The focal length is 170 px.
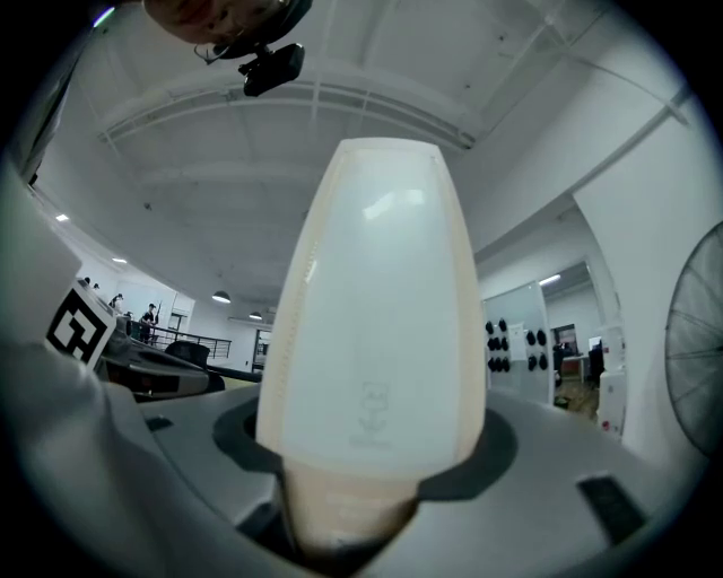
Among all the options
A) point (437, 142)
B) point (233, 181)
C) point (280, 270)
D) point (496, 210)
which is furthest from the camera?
point (280, 270)

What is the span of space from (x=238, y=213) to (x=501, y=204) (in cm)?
428.3

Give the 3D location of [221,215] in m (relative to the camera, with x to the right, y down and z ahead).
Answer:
(-3.021, -1.642, 2.878)

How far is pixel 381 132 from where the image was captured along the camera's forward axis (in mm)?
1666

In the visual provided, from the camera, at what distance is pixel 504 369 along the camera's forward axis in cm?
247.8

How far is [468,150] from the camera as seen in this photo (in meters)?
1.50

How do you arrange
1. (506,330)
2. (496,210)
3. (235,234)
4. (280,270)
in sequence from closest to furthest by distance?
1. (496,210)
2. (506,330)
3. (235,234)
4. (280,270)

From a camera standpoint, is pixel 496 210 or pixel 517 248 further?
pixel 517 248

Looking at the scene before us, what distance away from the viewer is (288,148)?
186.6cm

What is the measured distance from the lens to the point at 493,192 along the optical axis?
128.0cm

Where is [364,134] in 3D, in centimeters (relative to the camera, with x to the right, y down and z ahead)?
(2.5, -197.7, 170.8)

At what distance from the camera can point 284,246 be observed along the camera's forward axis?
400.9 centimetres

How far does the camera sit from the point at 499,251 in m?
1.40

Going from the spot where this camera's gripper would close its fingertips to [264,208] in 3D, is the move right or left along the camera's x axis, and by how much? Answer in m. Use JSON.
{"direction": "left", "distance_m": 1.879}

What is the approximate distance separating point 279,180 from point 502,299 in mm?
4620

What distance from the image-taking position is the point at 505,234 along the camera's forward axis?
3.836 ft

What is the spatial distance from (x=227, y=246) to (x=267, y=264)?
1.24 metres

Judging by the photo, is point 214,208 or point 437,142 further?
point 214,208

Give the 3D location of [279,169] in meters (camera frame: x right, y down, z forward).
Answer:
(-1.268, -1.861, 2.138)

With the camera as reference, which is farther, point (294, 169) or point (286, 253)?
point (286, 253)

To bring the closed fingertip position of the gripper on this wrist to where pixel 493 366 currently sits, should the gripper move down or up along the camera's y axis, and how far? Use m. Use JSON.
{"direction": "down", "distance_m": 1.448}

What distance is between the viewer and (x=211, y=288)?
16.868 ft

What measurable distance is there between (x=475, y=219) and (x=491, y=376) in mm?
3071

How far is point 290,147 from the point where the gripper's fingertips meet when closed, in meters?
2.88

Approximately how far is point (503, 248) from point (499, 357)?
2491 mm

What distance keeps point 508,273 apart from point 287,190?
14.384ft

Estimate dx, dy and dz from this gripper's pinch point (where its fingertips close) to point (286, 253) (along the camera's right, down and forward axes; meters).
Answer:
(-2.012, -1.057, 4.150)
